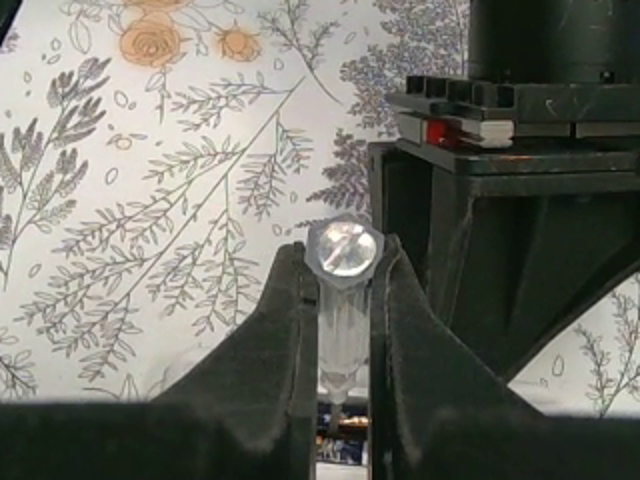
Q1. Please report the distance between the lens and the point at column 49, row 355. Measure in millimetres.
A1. 271 millimetres

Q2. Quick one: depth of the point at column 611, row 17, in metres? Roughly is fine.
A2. 0.21 metres

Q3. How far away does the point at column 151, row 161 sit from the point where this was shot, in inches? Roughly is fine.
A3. 12 inches

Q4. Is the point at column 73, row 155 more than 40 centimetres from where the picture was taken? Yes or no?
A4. no

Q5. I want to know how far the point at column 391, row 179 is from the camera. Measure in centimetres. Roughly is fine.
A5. 26 centimetres

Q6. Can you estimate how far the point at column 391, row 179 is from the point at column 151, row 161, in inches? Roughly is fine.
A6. 4 inches

